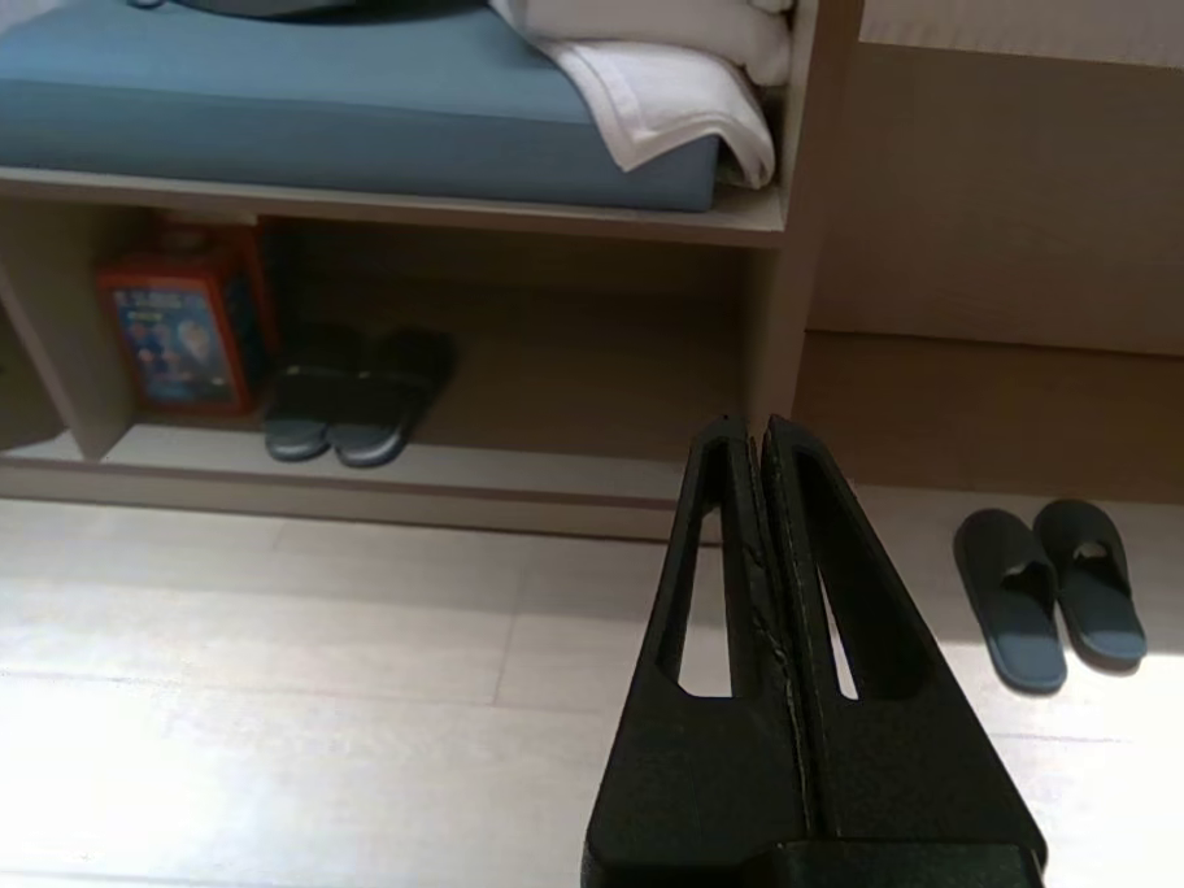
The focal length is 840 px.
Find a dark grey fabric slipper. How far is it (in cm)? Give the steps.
Pixel: (1002, 562)
Endpoints: (976, 615), (1056, 587)
Size in pixels = √((1056 - 976)² + (615 - 587)²) = 85 px
True size ≈ 10.7 cm
Depth = focal length × true size / size in pixels = 840 × 10.7 / 85 = 105.7 cm
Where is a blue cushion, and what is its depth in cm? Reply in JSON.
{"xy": [403, 99], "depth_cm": 76.1}
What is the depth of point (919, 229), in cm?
132.2
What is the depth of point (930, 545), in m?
1.08
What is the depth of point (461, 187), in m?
0.80
